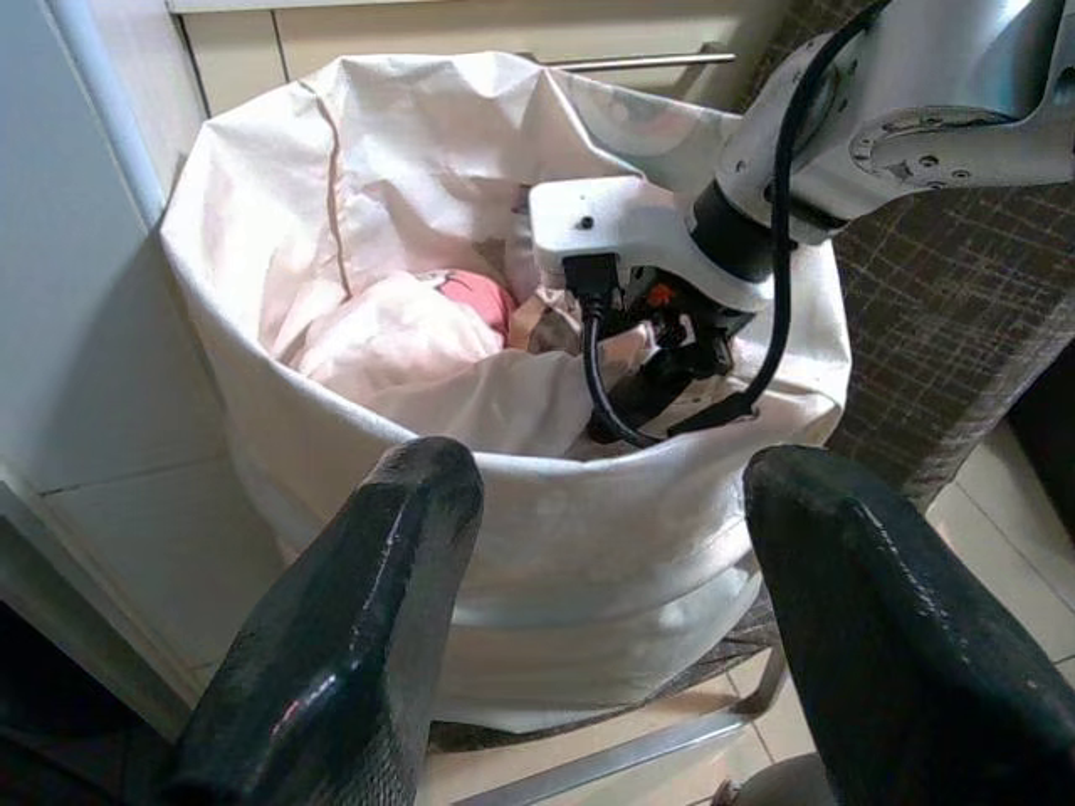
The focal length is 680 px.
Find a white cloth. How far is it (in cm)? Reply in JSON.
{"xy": [375, 168], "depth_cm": 48.6}
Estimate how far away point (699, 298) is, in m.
0.29
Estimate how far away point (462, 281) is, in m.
0.52
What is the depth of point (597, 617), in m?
0.31
